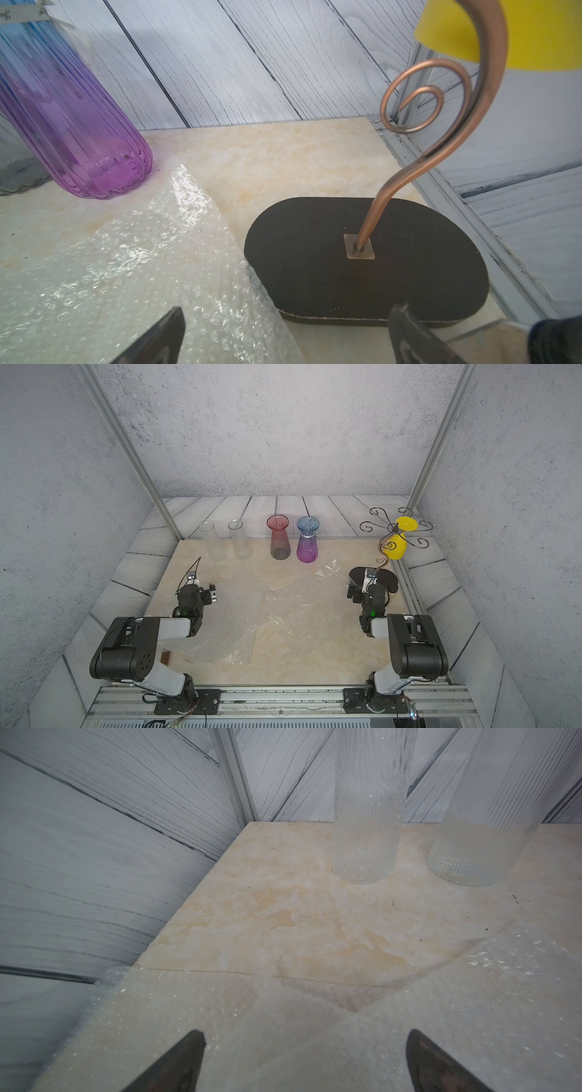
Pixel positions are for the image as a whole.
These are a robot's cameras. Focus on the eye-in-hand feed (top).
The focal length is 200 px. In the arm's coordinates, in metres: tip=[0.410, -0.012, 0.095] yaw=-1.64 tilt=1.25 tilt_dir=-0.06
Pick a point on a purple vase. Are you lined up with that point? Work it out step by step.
Purple vase: pixel (63, 125)
Going straight down, the gripper lands at: (290, 344)
Error right in the image ≈ -0.238 m
Error up in the image ≈ 0.160 m
Image right, in the arm's axes = (cos(yaw), sin(yaw)) = (cos(-1.64), sin(-1.64)) = (-0.069, -0.998)
Image up, in the arm's axes = (-sin(yaw), cos(yaw)) = (0.998, -0.069)
Move = error right × image right + error up × image up = -0.238 × (-0.069, -0.998) + 0.160 × (0.998, -0.069) = (0.176, 0.226) m
New position = tip + move = (0.410, -0.012) + (0.176, 0.226) = (0.586, 0.214) m
Distance to move = √(0.176² + 0.226²) = 0.286 m
Lined up (within 0.02 m)? 0.286 ≥ 0.02, so no
